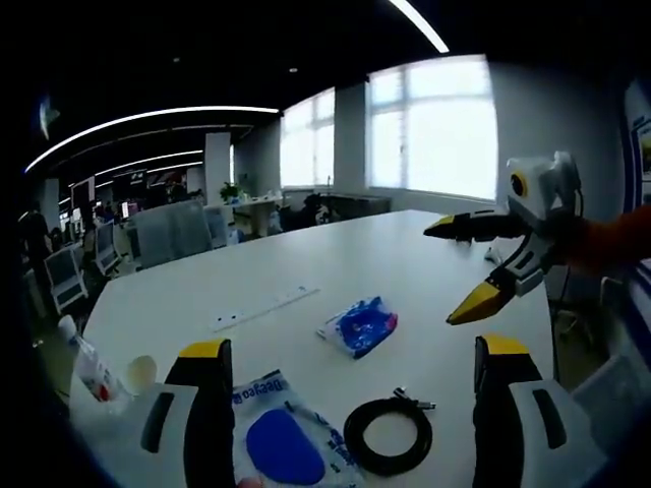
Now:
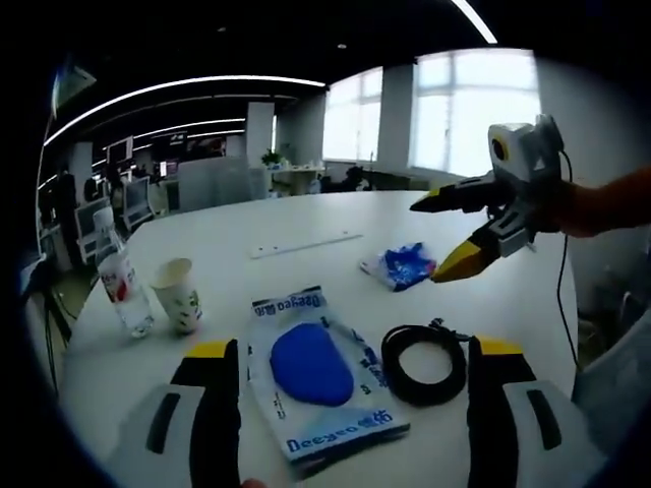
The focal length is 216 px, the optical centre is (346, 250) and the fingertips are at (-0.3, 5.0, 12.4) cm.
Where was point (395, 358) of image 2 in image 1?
[359, 436]
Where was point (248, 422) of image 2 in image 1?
out of view
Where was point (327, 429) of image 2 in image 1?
out of view
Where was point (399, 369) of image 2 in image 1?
[364, 446]
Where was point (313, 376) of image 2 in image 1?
[286, 462]
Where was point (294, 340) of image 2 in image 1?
[264, 427]
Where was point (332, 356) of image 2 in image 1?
[300, 440]
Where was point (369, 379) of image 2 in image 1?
[337, 459]
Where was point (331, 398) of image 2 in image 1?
[305, 479]
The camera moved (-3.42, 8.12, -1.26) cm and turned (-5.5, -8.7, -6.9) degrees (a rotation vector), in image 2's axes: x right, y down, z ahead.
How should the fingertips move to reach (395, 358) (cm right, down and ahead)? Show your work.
Match in image 1: (359, 436)
Lens distortion: too large to triangulate
Depth by eye ≈ 20.9 cm
Right of the camera ≈ 5.2 cm
Down from the camera ≈ 11.6 cm
Offset = (right, down, depth) - fingertips = (5.2, 11.6, 20.9) - (-0.3, 5.0, 12.4) = (5.5, 6.6, 8.5) cm
Is that point where the fingertips would close? no
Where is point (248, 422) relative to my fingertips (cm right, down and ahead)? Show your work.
Match in image 1: out of view, so can't triangulate
Depth by eye ≈ 13.1 cm
Right of the camera ≈ -8.8 cm
Down from the camera ≈ 15.2 cm
Offset = (right, down, depth) - fingertips = (-8.8, 15.2, 13.1) - (-0.3, 5.0, 12.4) = (-8.5, 10.2, 0.7) cm
Is that point where the fingertips would close? no
